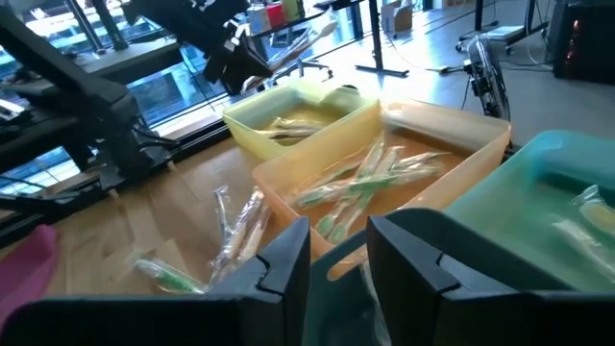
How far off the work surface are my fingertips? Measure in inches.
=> The drop is 7.2 in.
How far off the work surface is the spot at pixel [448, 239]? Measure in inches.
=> Its height is 2.6 in.
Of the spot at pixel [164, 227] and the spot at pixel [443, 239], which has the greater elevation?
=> The spot at pixel [443, 239] is higher.
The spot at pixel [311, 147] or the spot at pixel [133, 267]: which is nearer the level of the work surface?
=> It's the spot at pixel [133, 267].
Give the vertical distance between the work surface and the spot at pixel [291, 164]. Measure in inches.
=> Its height is 1.9 in.
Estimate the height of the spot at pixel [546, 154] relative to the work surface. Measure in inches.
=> It's 2.0 in up.
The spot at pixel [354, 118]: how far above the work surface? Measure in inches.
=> It's 2.6 in up.
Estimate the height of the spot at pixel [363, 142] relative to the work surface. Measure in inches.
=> Its height is 0.9 in.
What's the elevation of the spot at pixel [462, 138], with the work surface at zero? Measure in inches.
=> Its height is 1.3 in.
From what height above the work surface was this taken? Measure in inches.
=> It's 10.2 in up.
